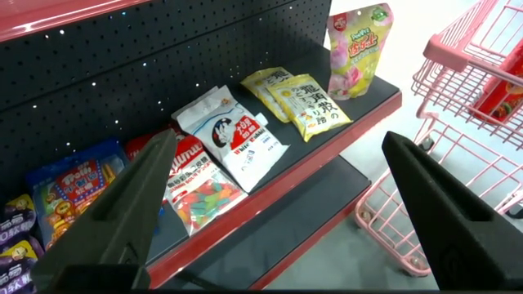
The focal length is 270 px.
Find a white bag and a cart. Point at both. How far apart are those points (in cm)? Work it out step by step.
White bag: at (216, 119), depth: about 55.6 cm
Cart: at (462, 158), depth: about 122.9 cm
Difference across the image: about 104.0 cm
Depth difference = 122.9 - 55.6 = 67.3 cm
Total distance = sqrt(difference across the image^2 + depth difference^2) = sqrt(104.0^2 + 67.3^2) = 123.9 cm
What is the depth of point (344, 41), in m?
0.573
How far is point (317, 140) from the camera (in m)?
0.584
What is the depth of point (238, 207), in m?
0.499
